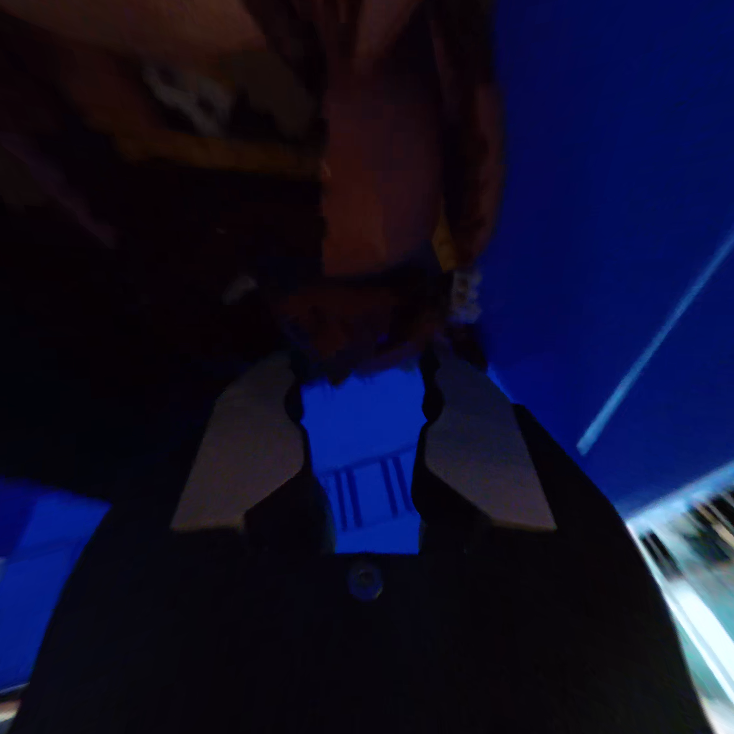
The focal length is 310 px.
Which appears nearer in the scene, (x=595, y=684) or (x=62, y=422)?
(x=595, y=684)

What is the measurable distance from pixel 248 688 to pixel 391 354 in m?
0.093

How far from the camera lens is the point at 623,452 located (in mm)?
88

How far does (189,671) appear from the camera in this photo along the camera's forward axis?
40 mm

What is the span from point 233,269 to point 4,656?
0.204 metres

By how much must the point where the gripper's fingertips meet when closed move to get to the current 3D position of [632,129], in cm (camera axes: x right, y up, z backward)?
(4.8, 3.2, 8.9)

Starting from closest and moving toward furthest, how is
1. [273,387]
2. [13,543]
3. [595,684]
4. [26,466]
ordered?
[595,684], [26,466], [273,387], [13,543]

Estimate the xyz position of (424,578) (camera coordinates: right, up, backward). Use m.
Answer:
(0.009, -0.034, -0.049)

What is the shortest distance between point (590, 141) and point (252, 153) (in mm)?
80

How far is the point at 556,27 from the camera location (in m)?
0.060

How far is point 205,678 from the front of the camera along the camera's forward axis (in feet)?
0.131

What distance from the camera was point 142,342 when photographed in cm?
10.9

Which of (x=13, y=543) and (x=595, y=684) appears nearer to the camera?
(x=595, y=684)

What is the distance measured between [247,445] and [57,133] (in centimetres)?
8.7

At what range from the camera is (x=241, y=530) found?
2.41 inches

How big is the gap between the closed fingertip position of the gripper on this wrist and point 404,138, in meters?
0.086

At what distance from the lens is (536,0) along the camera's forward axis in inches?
2.43

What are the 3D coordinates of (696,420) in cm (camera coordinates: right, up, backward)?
(6.8, -1.1, -6.4)

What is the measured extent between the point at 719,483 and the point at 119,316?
0.168m

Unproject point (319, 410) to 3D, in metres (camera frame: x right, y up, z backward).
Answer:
(-0.026, -0.024, -0.170)

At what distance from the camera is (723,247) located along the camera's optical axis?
49 mm

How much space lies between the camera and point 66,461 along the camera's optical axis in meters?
0.072

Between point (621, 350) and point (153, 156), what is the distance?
128 millimetres

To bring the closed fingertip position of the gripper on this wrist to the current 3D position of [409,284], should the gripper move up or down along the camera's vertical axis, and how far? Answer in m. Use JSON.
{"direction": "up", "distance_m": 0.018}

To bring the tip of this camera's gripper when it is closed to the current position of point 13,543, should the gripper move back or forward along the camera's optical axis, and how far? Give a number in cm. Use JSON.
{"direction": "forward", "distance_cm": 2.1}

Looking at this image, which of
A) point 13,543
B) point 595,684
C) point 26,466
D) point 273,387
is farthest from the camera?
point 13,543

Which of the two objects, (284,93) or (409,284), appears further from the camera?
(409,284)
